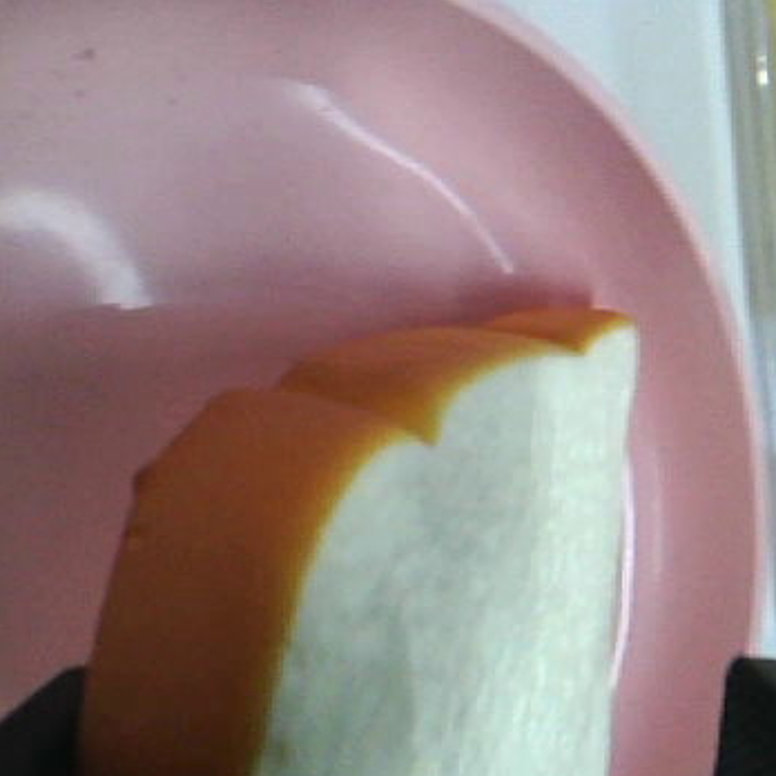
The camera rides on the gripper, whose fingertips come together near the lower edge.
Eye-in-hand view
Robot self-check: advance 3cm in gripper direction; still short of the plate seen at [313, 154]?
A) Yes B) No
A

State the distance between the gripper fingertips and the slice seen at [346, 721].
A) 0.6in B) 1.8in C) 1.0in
C

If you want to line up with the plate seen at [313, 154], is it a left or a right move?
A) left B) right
A

